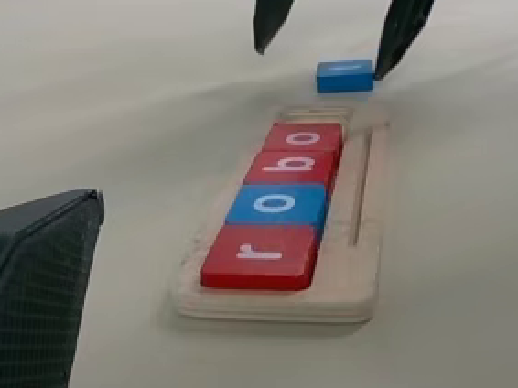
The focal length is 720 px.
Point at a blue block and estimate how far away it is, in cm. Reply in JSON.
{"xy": [337, 77], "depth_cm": 38.6}
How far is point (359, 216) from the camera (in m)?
0.25
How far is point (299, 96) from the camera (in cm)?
38.6
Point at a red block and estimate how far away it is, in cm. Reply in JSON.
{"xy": [251, 257], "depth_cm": 21.7}
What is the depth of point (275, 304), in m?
0.20
